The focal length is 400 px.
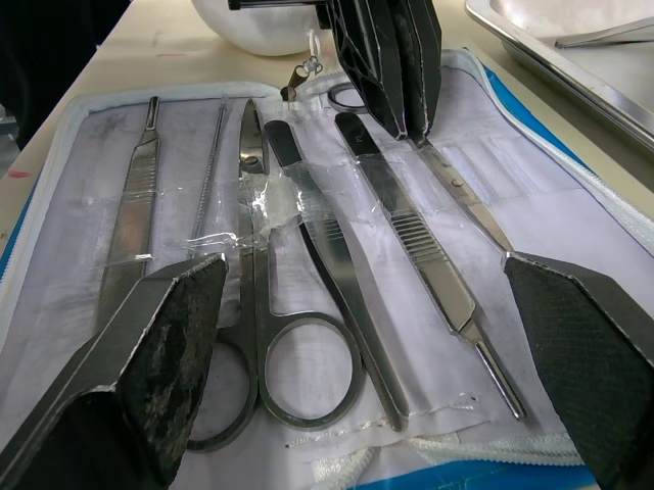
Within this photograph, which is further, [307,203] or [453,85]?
[453,85]

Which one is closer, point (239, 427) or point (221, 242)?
point (239, 427)

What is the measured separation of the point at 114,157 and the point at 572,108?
0.170 meters

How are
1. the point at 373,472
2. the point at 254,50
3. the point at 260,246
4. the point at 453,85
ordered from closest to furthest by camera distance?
the point at 373,472
the point at 260,246
the point at 453,85
the point at 254,50

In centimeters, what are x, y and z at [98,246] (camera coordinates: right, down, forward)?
(-6.2, 0.1, 10.8)

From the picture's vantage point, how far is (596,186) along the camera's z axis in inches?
4.53

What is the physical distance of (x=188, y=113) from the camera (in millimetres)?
156

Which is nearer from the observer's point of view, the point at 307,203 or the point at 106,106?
the point at 307,203

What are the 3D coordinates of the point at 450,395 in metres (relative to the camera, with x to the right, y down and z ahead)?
(0.025, 0.030, 0.078)

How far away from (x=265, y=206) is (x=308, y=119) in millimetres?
49

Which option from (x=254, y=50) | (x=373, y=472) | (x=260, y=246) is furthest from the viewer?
(x=254, y=50)

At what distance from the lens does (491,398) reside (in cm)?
7.7

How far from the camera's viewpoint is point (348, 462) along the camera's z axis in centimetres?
7.2

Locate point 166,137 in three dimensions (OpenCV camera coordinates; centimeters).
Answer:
(-5.8, -3.8, 14.6)

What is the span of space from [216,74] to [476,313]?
16.0 centimetres

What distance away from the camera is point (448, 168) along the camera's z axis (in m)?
0.129

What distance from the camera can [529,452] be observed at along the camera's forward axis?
0.231ft

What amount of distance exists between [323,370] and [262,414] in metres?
0.015

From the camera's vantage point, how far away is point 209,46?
8.43 inches

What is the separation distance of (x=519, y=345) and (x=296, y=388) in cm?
4.9

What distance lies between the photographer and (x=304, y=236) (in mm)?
111

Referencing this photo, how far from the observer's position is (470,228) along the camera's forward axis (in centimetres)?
11.1

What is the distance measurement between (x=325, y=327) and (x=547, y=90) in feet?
0.469
